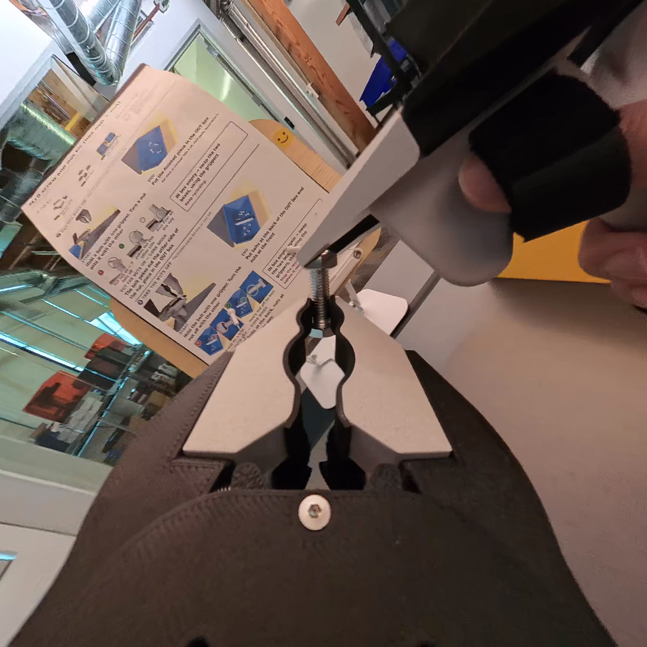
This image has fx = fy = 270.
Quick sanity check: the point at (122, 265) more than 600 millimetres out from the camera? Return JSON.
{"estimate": false}
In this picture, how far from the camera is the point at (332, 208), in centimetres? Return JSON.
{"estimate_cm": 9.8}
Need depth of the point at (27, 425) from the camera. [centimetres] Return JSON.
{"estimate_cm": 308.0}
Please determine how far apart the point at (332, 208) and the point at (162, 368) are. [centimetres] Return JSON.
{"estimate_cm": 564.2}
